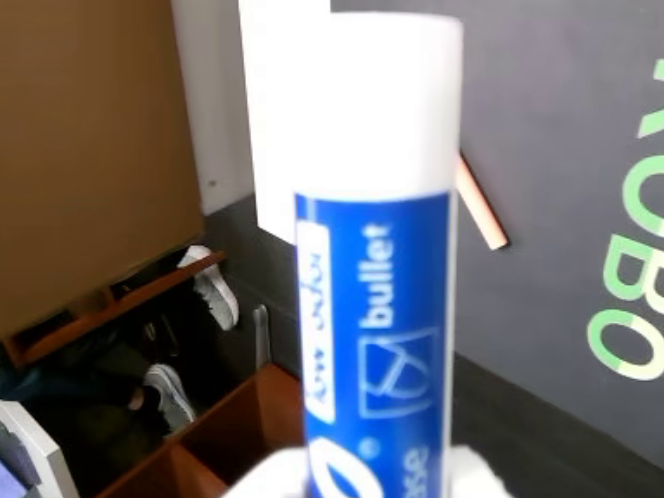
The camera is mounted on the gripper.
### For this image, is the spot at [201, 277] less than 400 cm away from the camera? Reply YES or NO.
YES

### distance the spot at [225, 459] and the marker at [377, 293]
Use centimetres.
185 cm

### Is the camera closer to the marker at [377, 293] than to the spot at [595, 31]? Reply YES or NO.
YES

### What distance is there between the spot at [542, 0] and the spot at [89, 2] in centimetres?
30 cm

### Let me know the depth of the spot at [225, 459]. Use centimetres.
181 cm

